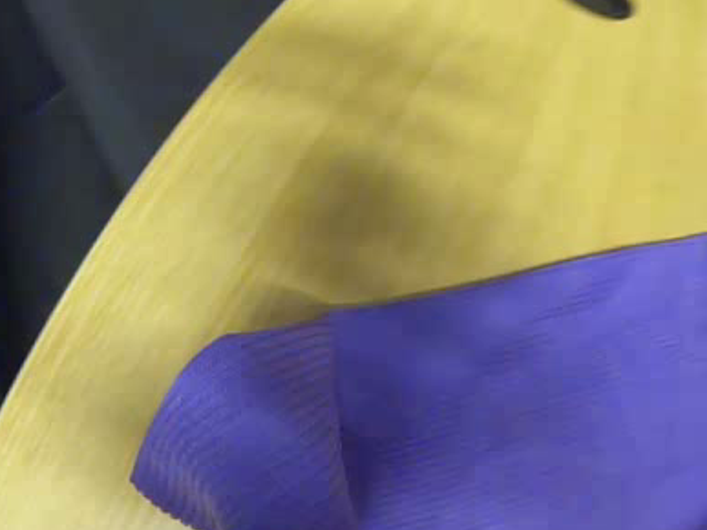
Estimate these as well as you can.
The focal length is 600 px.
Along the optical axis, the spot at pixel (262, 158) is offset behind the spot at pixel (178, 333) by 3.5 cm.
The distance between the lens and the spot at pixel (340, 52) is 27.9 cm.
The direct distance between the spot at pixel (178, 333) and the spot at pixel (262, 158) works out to 9.3 cm.
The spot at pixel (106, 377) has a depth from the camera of 20.4 cm.
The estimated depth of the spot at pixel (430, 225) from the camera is 24.3 cm.
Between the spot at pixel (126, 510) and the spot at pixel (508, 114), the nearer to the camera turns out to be the spot at pixel (126, 510).
